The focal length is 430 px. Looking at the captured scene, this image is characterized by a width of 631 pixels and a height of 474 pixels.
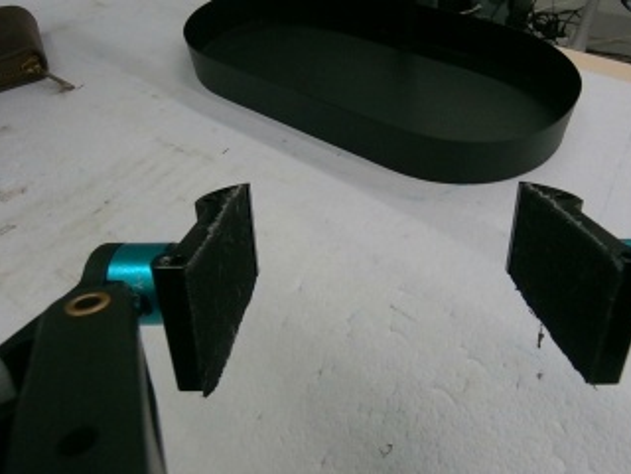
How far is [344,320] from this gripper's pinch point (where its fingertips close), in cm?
8.1

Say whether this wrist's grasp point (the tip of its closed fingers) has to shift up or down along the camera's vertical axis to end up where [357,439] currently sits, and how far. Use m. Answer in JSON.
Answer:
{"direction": "down", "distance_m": 0.067}

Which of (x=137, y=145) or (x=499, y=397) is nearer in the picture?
(x=499, y=397)

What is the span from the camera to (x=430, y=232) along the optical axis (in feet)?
0.709

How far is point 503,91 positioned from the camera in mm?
299

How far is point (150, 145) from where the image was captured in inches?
11.22

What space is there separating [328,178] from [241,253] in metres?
0.152

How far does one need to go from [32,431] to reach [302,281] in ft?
0.505

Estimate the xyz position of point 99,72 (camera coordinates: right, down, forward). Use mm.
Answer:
(-173, -133, 358)

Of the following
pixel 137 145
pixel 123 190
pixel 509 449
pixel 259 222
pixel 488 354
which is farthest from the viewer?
pixel 137 145

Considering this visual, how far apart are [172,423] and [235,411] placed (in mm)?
23

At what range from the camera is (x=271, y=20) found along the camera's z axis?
15.64 inches

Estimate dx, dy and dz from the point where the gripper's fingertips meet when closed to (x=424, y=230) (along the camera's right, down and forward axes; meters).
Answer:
(0.039, -0.010, 0.106)

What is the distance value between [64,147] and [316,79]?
0.179m

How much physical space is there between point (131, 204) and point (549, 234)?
0.723 ft

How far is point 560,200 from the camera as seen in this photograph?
0.093m

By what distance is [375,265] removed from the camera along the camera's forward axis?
205mm

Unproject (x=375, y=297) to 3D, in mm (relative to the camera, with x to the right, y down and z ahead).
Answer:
(28, 27, 193)

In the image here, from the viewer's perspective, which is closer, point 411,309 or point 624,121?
point 411,309

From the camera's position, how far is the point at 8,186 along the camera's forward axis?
0.875 feet

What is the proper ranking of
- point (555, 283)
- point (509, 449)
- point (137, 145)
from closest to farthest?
point (555, 283), point (509, 449), point (137, 145)

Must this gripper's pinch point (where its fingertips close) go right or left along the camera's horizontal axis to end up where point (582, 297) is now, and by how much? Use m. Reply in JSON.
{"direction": "right", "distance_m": 0.035}

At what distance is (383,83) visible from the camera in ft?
1.041

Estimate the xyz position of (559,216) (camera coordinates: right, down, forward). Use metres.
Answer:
(0.053, -0.004, 0.088)

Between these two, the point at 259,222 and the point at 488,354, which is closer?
the point at 488,354

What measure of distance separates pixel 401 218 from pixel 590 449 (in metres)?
0.128

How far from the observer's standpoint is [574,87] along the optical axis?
0.832 feet
